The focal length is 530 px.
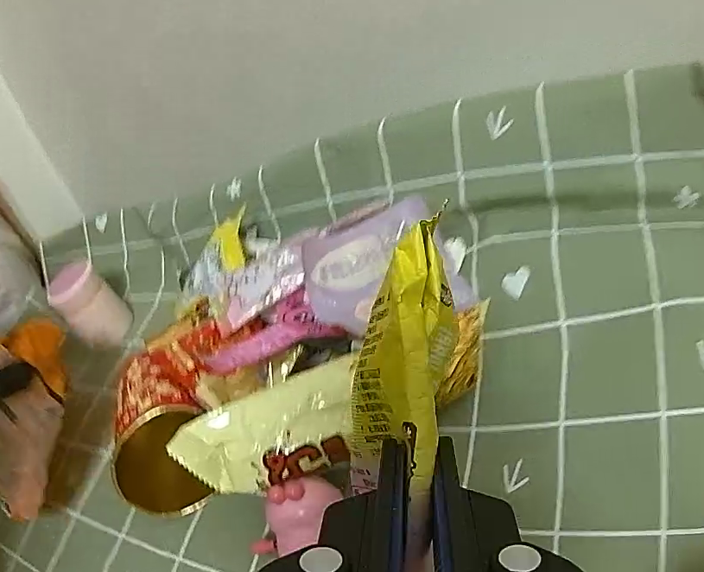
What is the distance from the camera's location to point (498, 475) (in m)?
0.220

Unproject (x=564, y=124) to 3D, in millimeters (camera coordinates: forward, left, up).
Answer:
(243, -103, 82)

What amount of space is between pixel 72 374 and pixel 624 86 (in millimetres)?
445

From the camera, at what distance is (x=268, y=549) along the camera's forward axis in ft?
0.747

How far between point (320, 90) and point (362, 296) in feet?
0.476

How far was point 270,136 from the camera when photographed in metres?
0.356

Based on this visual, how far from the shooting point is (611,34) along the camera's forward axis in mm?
234

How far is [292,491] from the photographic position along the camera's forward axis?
21.8 centimetres

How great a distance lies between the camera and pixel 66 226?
1.555 feet

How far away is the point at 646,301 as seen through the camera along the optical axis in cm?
21.1

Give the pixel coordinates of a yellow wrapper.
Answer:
(403,347)

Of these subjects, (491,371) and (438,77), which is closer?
(491,371)

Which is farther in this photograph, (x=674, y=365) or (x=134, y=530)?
(x=134, y=530)

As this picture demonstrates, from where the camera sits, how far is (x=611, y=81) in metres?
0.229

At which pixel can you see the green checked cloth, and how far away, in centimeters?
(669, 347), 19.4 centimeters

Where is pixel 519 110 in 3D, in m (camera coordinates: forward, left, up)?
(0.254, -0.083, 0.091)

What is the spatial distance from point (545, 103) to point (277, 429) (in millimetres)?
202

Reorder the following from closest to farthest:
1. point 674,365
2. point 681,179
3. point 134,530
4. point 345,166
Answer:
point 674,365
point 681,179
point 134,530
point 345,166

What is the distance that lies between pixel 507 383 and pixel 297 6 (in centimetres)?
24.3
